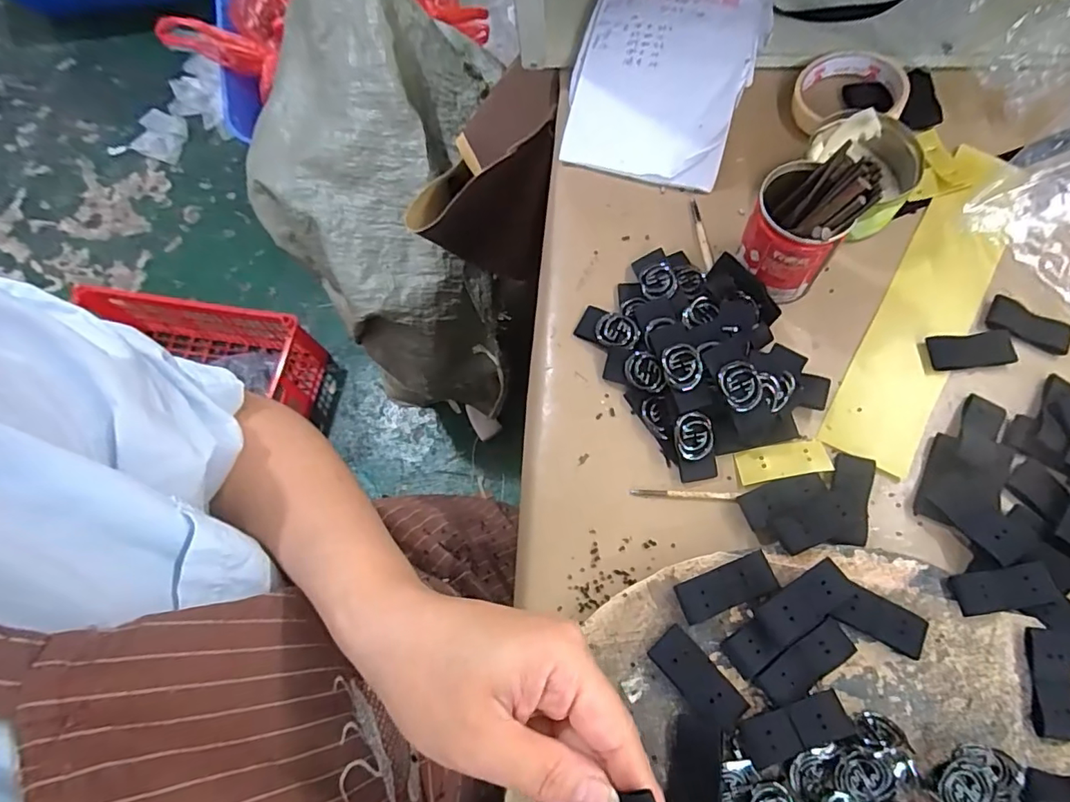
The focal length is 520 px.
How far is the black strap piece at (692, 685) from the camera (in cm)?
30.8
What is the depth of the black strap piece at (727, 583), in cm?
32.4
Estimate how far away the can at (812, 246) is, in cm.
36.3
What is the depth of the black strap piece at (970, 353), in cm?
38.3
